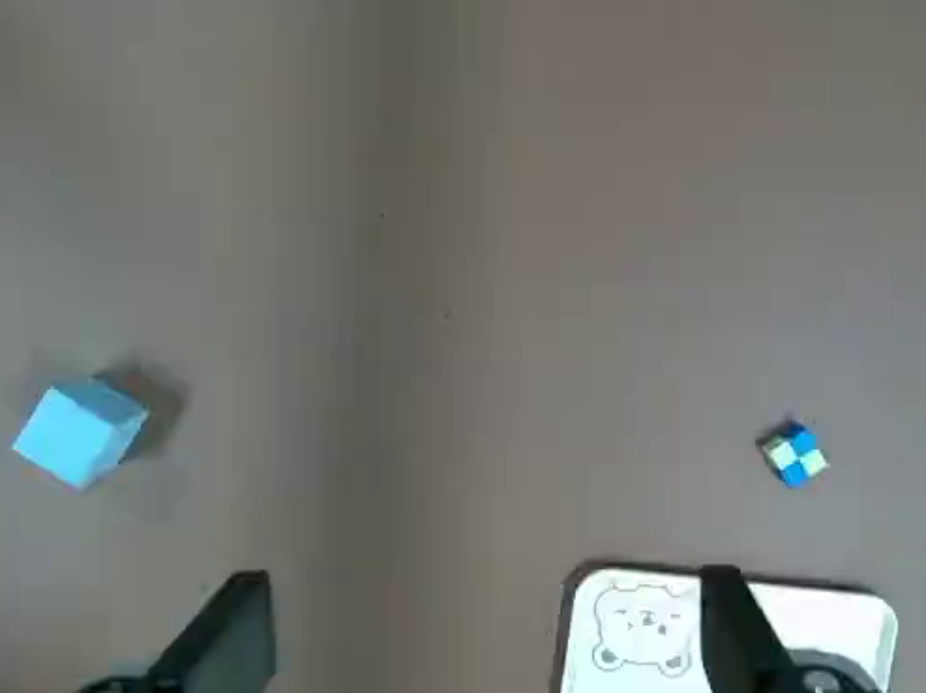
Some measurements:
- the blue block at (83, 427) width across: 74mm
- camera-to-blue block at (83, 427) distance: 568mm
